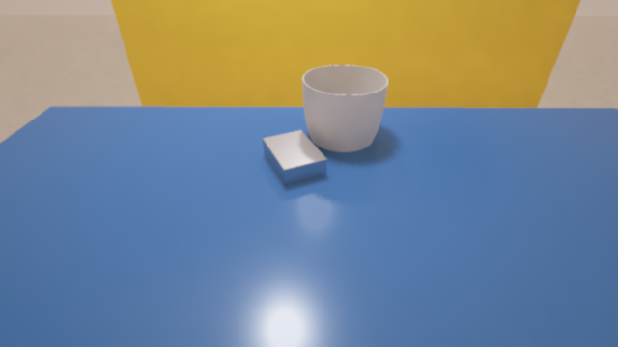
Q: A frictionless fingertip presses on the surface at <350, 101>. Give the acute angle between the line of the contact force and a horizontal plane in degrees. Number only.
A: 0
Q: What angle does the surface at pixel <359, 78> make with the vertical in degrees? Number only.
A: 1
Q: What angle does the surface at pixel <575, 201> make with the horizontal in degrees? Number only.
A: 0
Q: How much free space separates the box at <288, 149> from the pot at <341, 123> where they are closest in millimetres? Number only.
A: 13
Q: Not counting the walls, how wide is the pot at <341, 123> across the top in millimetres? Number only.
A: 113
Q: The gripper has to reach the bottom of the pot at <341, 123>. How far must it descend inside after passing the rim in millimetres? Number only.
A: 80
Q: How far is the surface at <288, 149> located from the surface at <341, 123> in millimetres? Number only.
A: 77
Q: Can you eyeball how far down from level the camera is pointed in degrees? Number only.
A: 36
